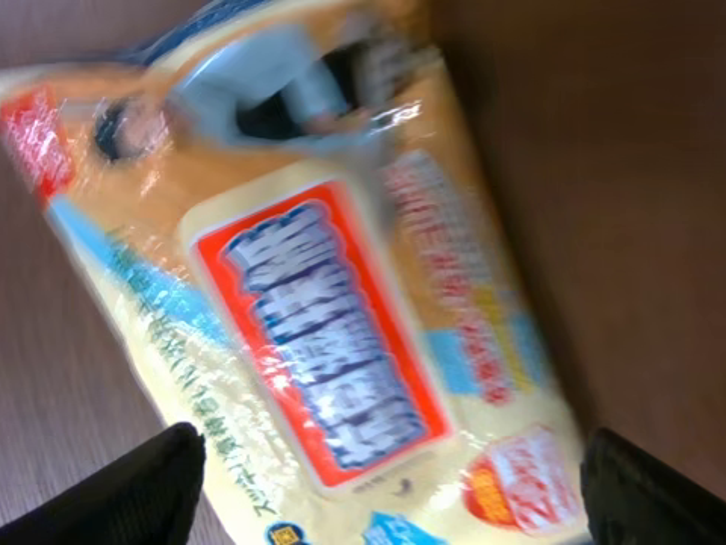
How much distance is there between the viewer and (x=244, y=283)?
0.136m

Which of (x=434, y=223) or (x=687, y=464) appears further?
(x=687, y=464)

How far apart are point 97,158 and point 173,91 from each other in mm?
28

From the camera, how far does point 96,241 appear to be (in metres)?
0.141

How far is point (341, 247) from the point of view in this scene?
0.444 ft

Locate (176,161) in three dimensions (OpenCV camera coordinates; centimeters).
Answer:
(-5.1, -3.0, 13.6)

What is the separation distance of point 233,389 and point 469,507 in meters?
0.080

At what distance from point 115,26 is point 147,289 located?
3.77 inches

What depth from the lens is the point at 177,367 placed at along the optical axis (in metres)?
0.144

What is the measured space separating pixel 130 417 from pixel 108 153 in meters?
0.095

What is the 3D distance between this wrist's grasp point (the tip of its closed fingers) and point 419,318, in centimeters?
5.1

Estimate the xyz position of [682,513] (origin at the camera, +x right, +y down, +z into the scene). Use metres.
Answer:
(0.042, 0.031, 0.061)

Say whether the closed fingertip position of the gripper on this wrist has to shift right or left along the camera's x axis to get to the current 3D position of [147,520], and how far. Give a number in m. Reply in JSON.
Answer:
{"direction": "left", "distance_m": 0.039}

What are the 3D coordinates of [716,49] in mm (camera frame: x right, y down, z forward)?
(129, -82, 171)

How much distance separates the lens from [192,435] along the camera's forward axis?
0.095m

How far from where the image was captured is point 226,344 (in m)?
0.140

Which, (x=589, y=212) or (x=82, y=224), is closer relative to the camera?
(x=82, y=224)

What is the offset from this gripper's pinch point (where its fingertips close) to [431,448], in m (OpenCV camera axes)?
(0.015, 0.018, 0.050)

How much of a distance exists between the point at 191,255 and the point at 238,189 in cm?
2.2

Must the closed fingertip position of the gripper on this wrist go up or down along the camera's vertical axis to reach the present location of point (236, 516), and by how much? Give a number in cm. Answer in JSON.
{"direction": "down", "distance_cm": 3.9}

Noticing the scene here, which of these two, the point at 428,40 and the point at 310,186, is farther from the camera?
the point at 428,40

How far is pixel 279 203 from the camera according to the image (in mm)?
134

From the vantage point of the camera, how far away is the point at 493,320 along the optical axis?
0.471ft

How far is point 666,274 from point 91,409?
216mm

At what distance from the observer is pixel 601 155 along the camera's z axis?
17.4 centimetres
